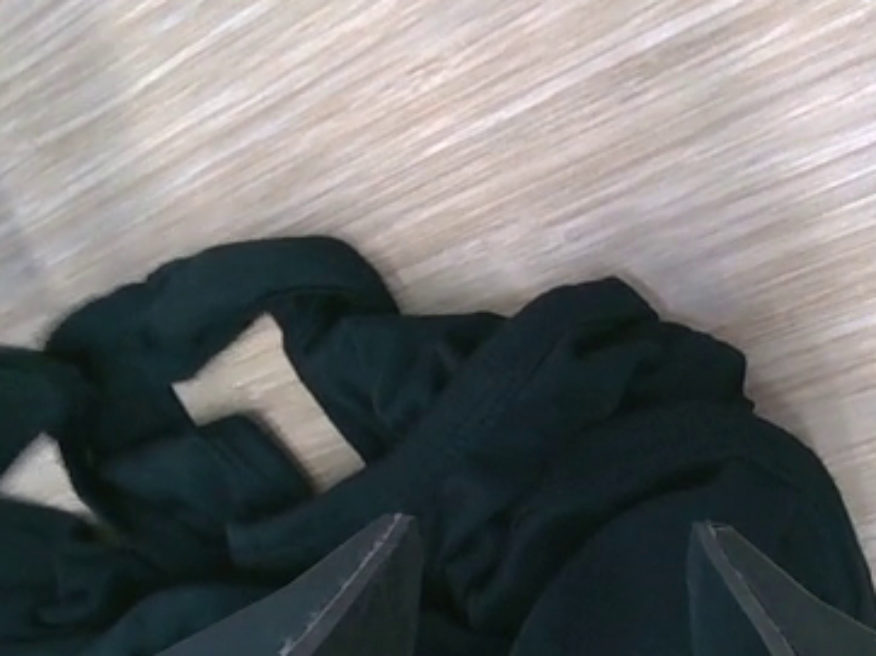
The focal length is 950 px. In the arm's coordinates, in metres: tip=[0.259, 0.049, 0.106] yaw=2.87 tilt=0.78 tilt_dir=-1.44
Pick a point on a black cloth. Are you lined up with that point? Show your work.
Black cloth: at (557, 441)
Spot straight below the gripper: (651, 468)
Gap right in the image ≈ -0.022 m
Gap up in the image ≈ 0.004 m
Image right, in the arm's axes = (cos(yaw), sin(yaw)) = (cos(2.87), sin(2.87)) = (-0.963, 0.268)
Image up, in the arm's axes = (-sin(yaw), cos(yaw)) = (-0.268, -0.963)
Move = gap right * image right + gap up * image up = -0.022 * (-0.963, 0.268) + 0.004 * (-0.268, -0.963) = (0.020, -0.010) m
Goal = tip + move = (0.259, 0.049) + (0.020, -0.010) = (0.279, 0.039) m
Length of the move = sqrt(0.020^2 + (-0.010)^2) = 0.022 m
Lined up (within 0.02 m)? 0.022 >= 0.02, so no
